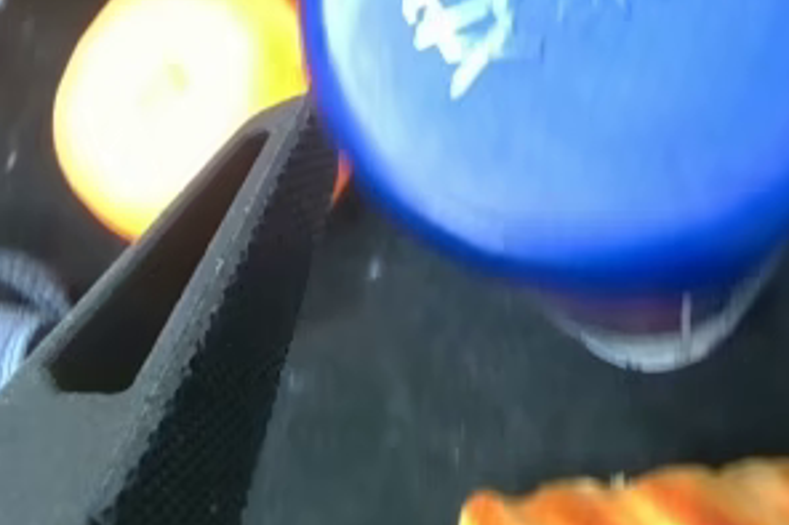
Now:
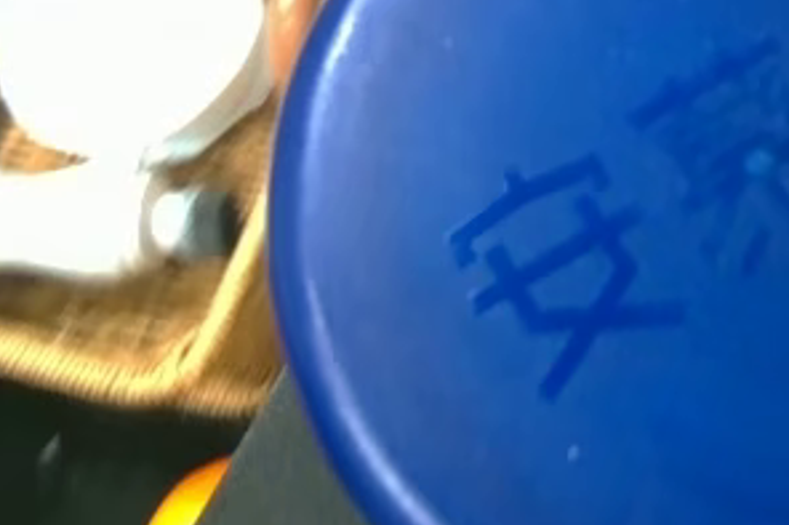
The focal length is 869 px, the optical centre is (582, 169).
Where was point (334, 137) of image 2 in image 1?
moved
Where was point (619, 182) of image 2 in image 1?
moved
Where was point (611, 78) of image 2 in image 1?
moved
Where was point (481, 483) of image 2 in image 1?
moved
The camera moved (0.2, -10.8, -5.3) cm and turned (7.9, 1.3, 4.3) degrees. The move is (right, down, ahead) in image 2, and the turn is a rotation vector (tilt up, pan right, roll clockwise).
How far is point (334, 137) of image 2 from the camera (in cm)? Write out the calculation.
In image 1: it moved, so can't triangulate
Depth ≈ 6.3 cm
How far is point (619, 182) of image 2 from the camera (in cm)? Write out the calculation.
In image 1: it moved, so can't triangulate
Depth ≈ 6.0 cm
